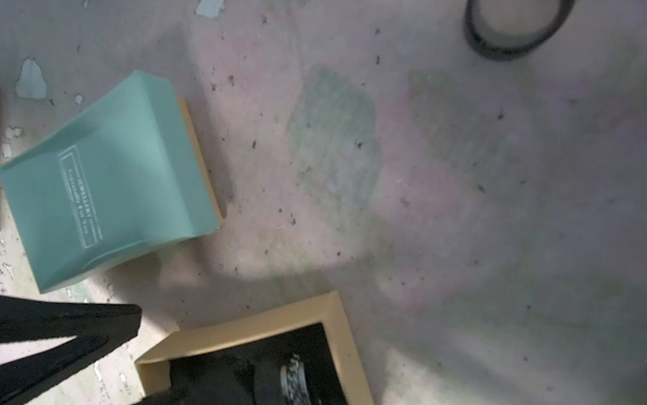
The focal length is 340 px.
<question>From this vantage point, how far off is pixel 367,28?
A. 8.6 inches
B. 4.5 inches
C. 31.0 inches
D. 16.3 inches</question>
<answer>B. 4.5 inches</answer>
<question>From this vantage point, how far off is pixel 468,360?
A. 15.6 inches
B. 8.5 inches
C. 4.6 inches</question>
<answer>C. 4.6 inches</answer>
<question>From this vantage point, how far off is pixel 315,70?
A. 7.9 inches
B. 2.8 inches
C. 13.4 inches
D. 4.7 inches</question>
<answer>D. 4.7 inches</answer>
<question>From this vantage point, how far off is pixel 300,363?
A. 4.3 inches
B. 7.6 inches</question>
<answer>A. 4.3 inches</answer>
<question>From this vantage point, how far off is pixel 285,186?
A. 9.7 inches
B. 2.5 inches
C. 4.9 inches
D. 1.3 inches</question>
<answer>C. 4.9 inches</answer>
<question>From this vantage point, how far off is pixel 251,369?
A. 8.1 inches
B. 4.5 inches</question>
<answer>B. 4.5 inches</answer>
